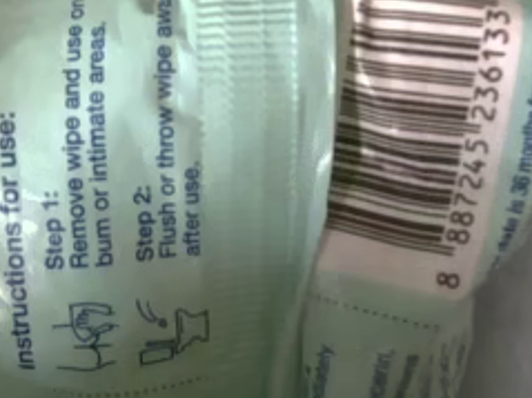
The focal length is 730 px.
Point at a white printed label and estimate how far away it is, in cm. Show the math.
Location: (432, 21)
Endpoints: (340, 117), (503, 140)
Size in the image = √((503 - 340)² + (140 - 117)²) = 165 px
Real size ≈ 1.4 cm
Depth = focal length × real size / size in the image = 730 × 1.4 / 165 = 6.2 cm
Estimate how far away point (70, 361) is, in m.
0.065
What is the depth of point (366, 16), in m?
0.063
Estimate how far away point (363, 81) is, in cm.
6.4
